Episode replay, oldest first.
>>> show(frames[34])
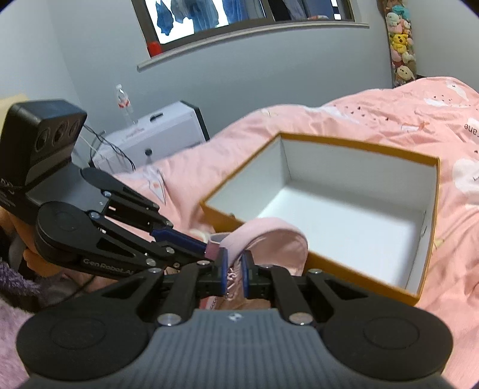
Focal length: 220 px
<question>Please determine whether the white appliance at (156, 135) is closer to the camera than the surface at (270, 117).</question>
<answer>No.</answer>
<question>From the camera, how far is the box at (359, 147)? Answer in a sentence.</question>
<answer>The box at (359, 147) sits about 322 millimetres away.</answer>
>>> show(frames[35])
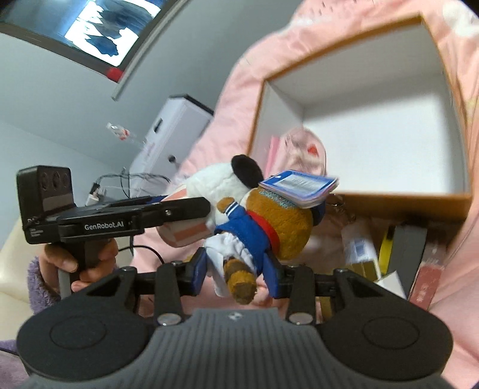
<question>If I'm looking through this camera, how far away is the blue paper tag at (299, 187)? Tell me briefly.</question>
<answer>Depth: 153 millimetres.</answer>
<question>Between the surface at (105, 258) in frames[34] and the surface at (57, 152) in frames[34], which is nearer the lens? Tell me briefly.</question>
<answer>Looks like the surface at (105, 258) in frames[34].</answer>
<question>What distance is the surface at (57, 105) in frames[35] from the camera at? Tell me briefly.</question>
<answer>1070 millimetres or so.</answer>
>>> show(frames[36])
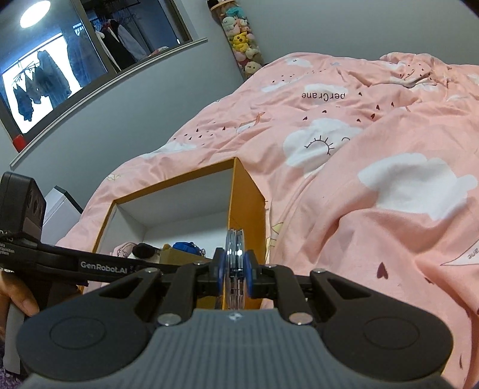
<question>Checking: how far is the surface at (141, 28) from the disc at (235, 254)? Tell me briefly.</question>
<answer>2491 millimetres</answer>
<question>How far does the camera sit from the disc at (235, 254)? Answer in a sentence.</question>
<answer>Its depth is about 122 millimetres.</answer>
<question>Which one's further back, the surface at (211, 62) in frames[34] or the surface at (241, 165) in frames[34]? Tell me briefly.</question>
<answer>Looks like the surface at (211, 62) in frames[34].</answer>
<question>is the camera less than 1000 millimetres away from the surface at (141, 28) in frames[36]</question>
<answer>No.</answer>
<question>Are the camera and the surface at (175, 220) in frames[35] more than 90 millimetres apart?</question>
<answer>Yes.</answer>
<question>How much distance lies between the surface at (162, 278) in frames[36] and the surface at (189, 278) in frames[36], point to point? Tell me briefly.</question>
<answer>About 13 millimetres apart.</answer>
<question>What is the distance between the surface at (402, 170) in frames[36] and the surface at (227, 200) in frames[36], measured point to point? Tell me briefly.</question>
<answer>roughly 294 millimetres</answer>
